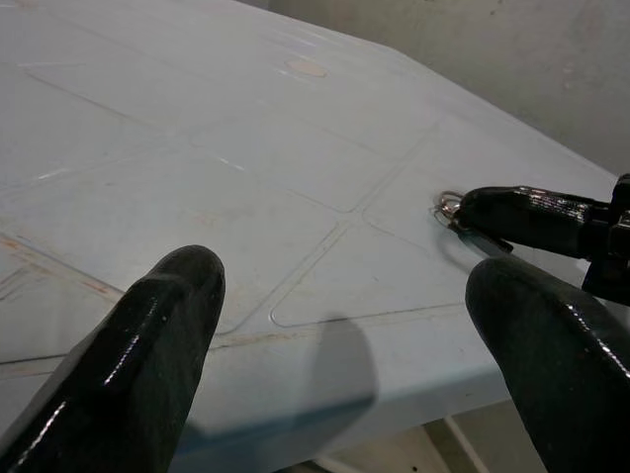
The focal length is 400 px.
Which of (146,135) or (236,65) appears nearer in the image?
(146,135)

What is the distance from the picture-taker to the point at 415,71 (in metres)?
0.787

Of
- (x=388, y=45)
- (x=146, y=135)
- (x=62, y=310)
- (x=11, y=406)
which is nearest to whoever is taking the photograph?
(x=11, y=406)

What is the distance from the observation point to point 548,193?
215mm

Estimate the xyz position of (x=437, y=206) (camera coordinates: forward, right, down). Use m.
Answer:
(0.262, 0.081, -0.020)

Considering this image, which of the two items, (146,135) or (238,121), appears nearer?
(146,135)

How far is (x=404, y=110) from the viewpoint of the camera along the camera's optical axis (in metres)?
0.444

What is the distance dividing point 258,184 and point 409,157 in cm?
15.8

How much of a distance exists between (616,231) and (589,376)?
0.534 ft

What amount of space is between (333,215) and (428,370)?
0.308 ft

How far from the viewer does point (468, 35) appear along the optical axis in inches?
34.27

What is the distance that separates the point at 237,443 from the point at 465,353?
3.86 inches

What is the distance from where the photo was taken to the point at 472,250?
0.230 m

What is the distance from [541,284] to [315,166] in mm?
189

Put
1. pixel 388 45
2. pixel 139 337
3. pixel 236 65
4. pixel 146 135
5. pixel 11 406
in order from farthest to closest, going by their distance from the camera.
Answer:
pixel 388 45 > pixel 236 65 > pixel 146 135 > pixel 11 406 > pixel 139 337

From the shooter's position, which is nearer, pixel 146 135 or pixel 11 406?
pixel 11 406

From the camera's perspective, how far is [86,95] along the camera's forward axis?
23.0 centimetres

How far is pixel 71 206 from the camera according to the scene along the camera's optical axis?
154mm

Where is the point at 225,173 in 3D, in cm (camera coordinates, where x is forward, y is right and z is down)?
(21.0, -4.7, -3.3)

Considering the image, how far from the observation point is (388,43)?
1.004 meters

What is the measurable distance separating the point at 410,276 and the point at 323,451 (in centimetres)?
8.9

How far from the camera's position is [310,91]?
386 mm

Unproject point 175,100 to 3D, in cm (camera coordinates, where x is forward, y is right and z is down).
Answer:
(26.5, -9.3, -9.1)
